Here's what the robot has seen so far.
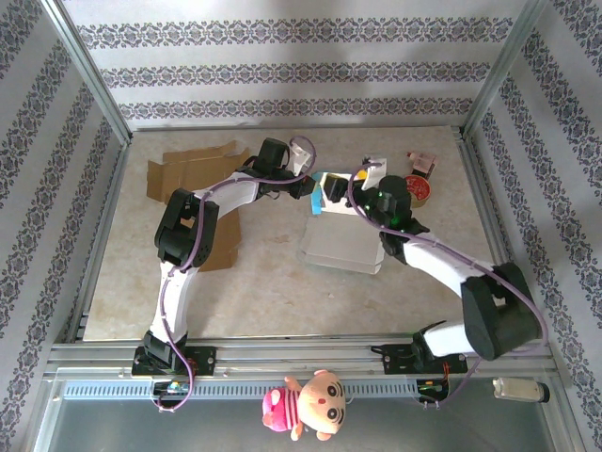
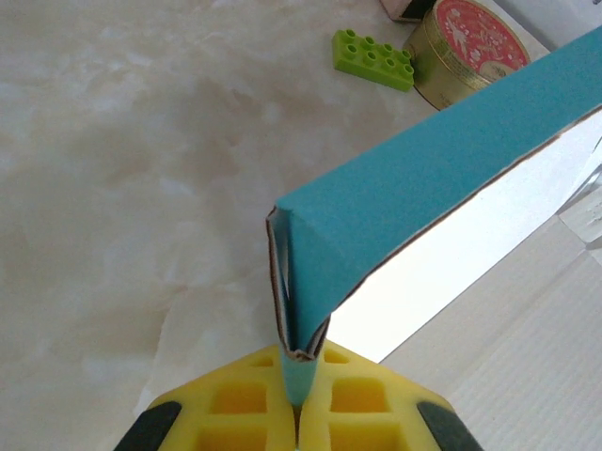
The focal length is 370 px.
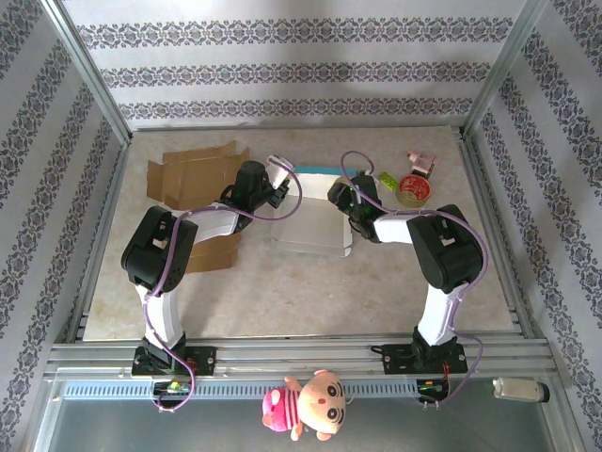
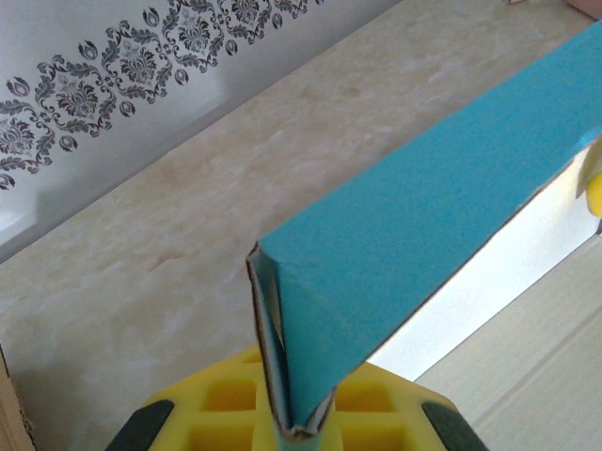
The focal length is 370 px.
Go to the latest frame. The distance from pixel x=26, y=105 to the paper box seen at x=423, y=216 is 341 mm.
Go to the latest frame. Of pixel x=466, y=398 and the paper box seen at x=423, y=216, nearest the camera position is the paper box seen at x=423, y=216.
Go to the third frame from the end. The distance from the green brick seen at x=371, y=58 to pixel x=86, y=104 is 192 mm.
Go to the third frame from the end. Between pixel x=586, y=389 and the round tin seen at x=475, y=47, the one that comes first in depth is pixel x=586, y=389.
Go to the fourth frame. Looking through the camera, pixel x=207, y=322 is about 232 mm away.
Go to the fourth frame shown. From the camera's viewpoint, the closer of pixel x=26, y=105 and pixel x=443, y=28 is pixel x=26, y=105.
